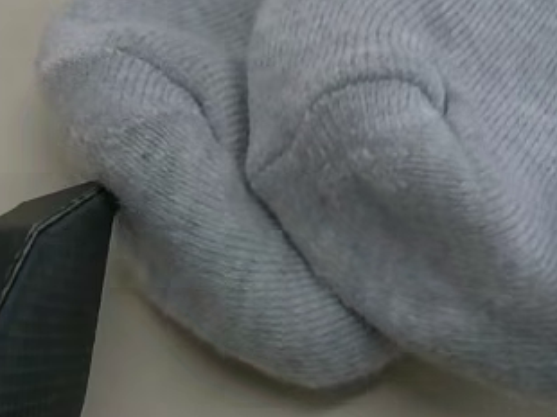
The camera is separated from the spot at (493,110) by 9.8 cm.
The spot at (207,340) has a depth from the camera of 10.0 cm.
Looking through the camera, the spot at (42,299) is about 7.4 cm away.
The spot at (110,275) lies at roughly 10.5 cm from the camera.
The camera is separated from the spot at (523,272) by 8.6 cm.
